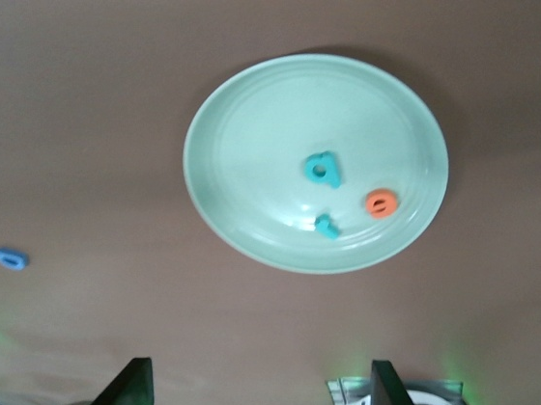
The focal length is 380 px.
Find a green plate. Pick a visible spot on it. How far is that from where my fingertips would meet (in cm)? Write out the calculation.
Where the fingertips would meet: at (265, 368), depth ≈ 16.4 cm
Green plate: at (289, 110), depth ≈ 26.7 cm
Ahead = object depth - fingertip depth = 26.7 - 16.4 = 10.3 cm
Right of the fingertips ≈ 1.0 cm
Down from the fingertips ≈ -14.8 cm
Total distance = sqrt(ahead^2 + right^2 + down^2) = sqrt(10.3^2 + 1.0^2 + (-14.8)^2) = 18.1 cm
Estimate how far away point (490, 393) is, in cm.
53.2
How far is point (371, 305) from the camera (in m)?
0.422
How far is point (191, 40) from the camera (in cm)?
24.6
